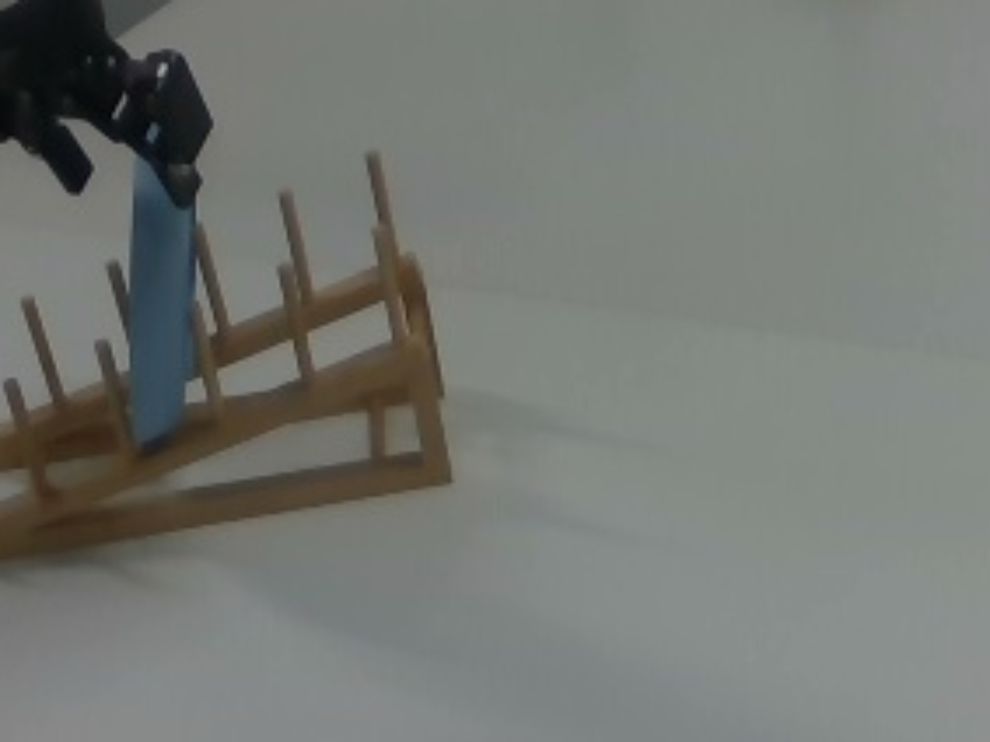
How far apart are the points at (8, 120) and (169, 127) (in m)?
0.12
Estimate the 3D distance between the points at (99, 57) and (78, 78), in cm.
2.0
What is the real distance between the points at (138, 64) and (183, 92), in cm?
2.7
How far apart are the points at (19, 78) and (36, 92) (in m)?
0.05
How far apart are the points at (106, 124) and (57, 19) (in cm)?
7.5
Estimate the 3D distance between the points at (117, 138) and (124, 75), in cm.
4.2
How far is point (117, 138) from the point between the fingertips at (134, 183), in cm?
7.2
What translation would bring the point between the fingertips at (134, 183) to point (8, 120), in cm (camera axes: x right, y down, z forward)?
-6.3, -3.1, -2.4
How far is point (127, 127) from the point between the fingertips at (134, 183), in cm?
7.6
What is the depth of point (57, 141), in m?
1.16
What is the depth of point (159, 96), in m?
1.06
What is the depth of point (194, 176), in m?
1.14
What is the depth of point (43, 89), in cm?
109.4
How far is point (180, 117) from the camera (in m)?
1.08
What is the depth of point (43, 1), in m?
1.02
